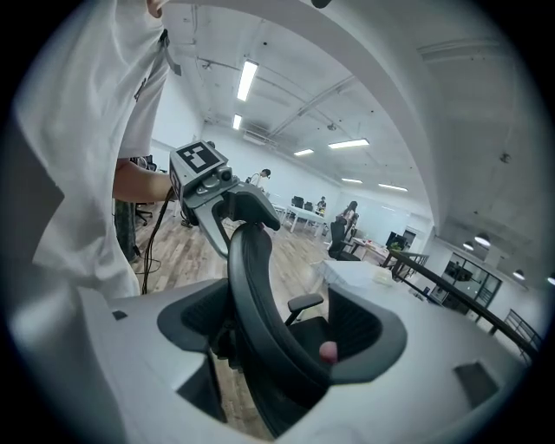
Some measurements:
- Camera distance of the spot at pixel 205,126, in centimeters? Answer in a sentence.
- In camera coordinates, the spot at pixel 205,126 has a depth of 421.8 cm.
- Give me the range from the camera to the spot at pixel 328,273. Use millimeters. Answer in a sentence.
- The spot at pixel 328,273 has a depth from the camera of 959 mm.
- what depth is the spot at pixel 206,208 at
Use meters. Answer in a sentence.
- Along the camera's viewing axis, the spot at pixel 206,208 is 0.181 m out.
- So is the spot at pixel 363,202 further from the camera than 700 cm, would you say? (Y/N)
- N.
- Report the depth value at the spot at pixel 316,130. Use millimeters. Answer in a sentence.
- Seen from the camera, the spot at pixel 316,130 lies at a depth of 3764 mm.
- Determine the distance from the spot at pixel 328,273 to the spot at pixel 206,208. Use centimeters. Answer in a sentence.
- The distance separating the spot at pixel 328,273 and the spot at pixel 206,208 is roughly 102.0 cm.
